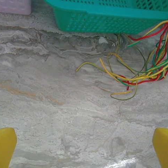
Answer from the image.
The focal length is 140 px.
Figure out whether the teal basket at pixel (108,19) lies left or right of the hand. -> right
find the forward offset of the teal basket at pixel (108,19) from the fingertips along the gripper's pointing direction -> 19.0 centimetres
